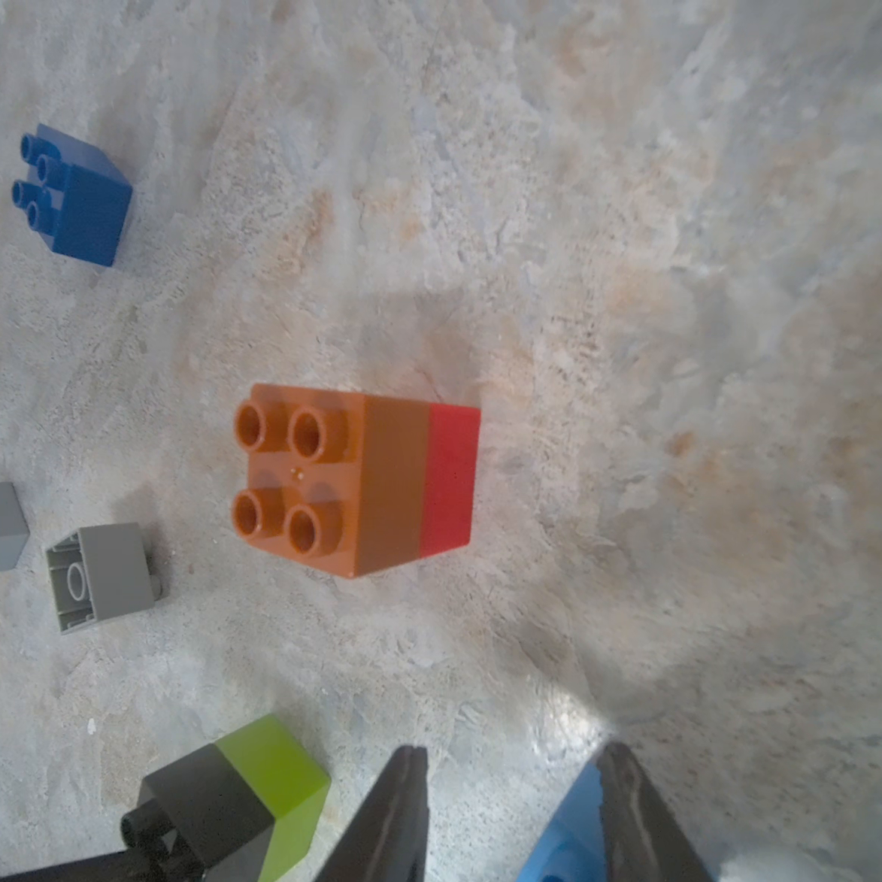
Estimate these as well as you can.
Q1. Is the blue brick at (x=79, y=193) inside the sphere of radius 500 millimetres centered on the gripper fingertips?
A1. Yes

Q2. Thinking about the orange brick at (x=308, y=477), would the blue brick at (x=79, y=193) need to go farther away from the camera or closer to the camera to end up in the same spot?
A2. closer

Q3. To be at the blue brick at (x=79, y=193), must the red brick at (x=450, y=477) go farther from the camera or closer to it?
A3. farther

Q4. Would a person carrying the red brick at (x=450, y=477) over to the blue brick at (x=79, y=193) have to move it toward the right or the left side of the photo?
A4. left

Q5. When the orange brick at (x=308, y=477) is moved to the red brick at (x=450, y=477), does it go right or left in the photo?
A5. right

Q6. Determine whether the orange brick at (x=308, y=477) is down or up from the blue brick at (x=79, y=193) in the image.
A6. down

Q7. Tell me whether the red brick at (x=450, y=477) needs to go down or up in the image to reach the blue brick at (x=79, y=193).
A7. up

